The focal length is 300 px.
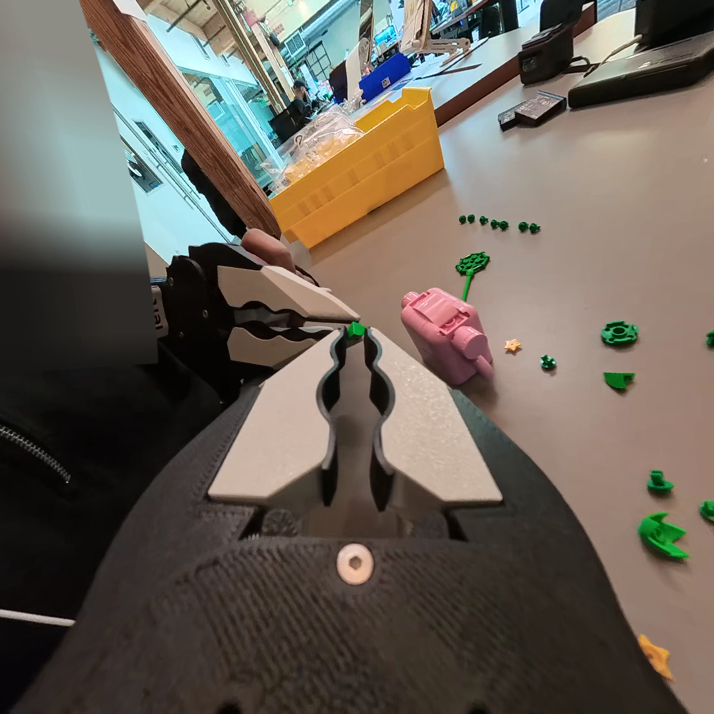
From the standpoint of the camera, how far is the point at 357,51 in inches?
73.03

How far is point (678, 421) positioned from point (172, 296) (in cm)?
29.8

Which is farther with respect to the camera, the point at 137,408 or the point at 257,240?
the point at 137,408

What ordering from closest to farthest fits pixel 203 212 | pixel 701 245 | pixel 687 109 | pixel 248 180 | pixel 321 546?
pixel 321 546 < pixel 701 245 < pixel 687 109 < pixel 248 180 < pixel 203 212

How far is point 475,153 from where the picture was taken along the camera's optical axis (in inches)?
17.81

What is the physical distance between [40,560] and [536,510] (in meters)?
0.264

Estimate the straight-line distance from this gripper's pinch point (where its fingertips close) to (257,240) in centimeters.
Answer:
11.2

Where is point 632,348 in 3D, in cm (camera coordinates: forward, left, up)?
(16.3, -15.0, 0.5)

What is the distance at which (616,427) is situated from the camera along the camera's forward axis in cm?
14.3

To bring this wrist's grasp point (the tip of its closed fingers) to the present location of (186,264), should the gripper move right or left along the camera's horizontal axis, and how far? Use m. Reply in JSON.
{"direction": "left", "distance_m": 0.115}

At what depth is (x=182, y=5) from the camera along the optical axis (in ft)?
15.497

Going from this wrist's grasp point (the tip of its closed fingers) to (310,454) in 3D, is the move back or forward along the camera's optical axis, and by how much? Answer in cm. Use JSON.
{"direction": "back", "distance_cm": 8.0}

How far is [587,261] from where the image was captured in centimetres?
21.6

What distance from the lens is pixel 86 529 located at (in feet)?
0.656

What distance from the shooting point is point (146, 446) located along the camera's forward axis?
270 millimetres

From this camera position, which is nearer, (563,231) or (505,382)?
(505,382)

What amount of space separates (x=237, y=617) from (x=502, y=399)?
0.173 meters

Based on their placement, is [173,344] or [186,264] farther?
[173,344]

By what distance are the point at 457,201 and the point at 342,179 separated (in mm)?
192

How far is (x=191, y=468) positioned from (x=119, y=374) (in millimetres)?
288

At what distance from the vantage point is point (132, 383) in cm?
29.4

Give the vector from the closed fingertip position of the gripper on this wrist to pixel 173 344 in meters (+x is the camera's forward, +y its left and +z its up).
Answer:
(0.088, 0.148, -0.005)

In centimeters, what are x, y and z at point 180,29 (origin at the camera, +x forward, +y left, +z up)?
(494.7, 292.0, 541.4)

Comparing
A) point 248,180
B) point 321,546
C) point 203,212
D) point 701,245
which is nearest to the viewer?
point 321,546

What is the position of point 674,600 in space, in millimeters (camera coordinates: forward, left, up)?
(103, -109, -84)

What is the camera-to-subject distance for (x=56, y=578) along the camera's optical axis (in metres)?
0.176

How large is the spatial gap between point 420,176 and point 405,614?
1.815 feet
